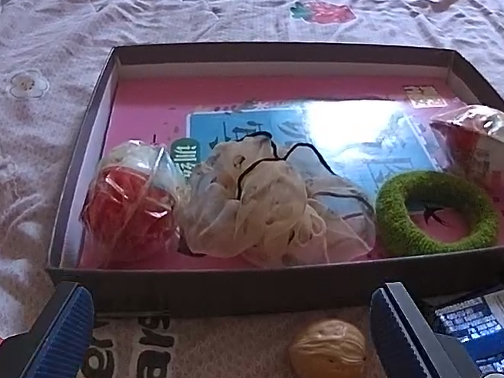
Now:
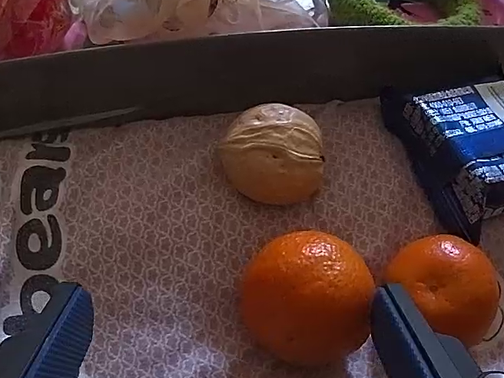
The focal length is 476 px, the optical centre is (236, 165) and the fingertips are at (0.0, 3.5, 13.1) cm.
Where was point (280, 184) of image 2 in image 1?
out of view
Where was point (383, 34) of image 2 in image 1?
[417, 261]
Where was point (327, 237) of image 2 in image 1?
out of view
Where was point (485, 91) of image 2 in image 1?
[491, 300]
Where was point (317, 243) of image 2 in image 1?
out of view
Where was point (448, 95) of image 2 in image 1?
[462, 307]
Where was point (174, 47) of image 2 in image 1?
[260, 273]
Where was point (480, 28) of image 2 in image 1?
[492, 249]
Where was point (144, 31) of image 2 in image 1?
[236, 251]
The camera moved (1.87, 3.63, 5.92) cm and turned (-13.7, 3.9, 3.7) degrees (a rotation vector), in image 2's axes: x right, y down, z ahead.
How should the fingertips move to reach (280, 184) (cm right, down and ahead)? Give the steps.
Same point in image 1: out of view, so can't triangulate
Depth ≈ 14.7 cm
Right of the camera = (x - centre x) × depth / focal length = (280 - 236) × 14.7 / 476 = 1.4 cm
Down from the camera = (y - centre y) × depth / focal length = (184 - 165) × 14.7 / 476 = 0.6 cm
From the fingertips = (right, down, depth) - fingertips = (1.4, 0.6, 14.7) - (0.0, 3.5, 13.1) = (1.4, -2.9, 1.6) cm
Is that point where the fingertips would close? no
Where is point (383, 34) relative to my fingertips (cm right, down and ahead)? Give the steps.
Same point in image 1: (417, 261)
Lens distortion: too large to triangulate
Depth ≈ 16.2 cm
Right of the camera ≈ 5.3 cm
Down from the camera ≈ -4.8 cm
From the fingertips = (right, down, depth) - fingertips = (5.3, -4.8, 16.2) - (0.0, 3.5, 13.1) = (5.3, -8.3, 3.1) cm
Is that point where the fingertips would close? no
